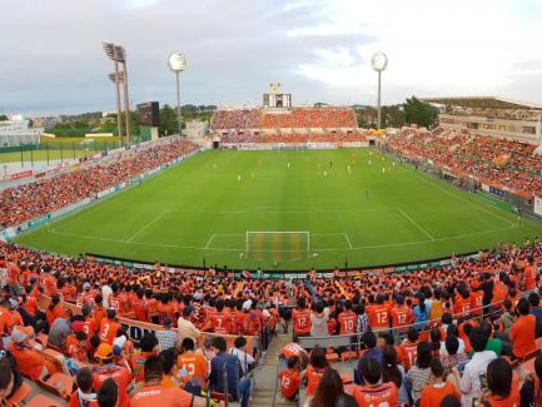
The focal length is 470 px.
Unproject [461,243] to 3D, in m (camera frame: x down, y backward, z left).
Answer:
(2.50, -29.06, -11.85)

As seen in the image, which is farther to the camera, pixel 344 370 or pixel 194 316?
pixel 194 316

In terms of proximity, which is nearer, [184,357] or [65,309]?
[184,357]

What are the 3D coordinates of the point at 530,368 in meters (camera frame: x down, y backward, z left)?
(2.18, -6.14, -3.41)

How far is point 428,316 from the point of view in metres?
10.2

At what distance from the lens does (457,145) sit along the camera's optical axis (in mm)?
63189

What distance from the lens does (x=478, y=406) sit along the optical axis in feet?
14.4

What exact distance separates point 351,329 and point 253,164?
58.4 metres

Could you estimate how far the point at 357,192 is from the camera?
151ft

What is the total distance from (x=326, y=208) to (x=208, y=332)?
30.2 metres

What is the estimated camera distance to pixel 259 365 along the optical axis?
9.77 m

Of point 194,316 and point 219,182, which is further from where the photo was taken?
point 219,182

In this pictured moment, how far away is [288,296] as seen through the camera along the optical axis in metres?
17.1

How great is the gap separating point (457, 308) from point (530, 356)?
12.9ft

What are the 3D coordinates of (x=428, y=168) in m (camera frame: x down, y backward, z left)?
(-4.27, -56.81, -19.21)

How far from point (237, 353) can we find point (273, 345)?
425 cm

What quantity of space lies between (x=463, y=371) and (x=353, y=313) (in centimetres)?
472

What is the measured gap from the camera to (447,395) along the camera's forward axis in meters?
4.36

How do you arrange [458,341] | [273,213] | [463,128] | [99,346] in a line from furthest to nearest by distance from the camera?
[463,128], [273,213], [99,346], [458,341]

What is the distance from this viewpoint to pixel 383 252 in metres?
28.0

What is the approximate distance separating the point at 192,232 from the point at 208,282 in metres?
14.2

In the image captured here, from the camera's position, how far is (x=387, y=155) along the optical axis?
244 ft

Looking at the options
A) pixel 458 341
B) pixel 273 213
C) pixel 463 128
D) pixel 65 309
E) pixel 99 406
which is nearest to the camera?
pixel 99 406
